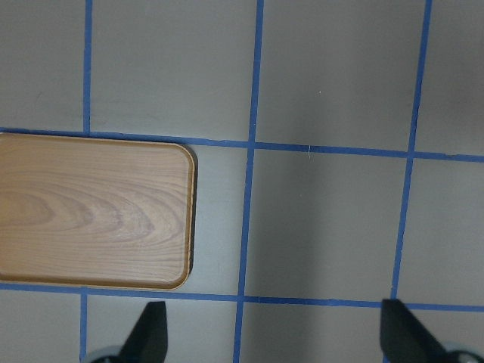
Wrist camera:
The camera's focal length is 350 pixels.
Q: How far ahead of your fingertips is the tray at x=91, y=212, counting only the way the gripper faces?
[A] 0.756m
[B] 0.083m
[C] 0.173m
[D] 0.362m
A: D
Q: How far to the left or right of where the gripper is pointing is the tray at x=91, y=212?
[A] right 0.240m
[B] left 0.240m
A: B
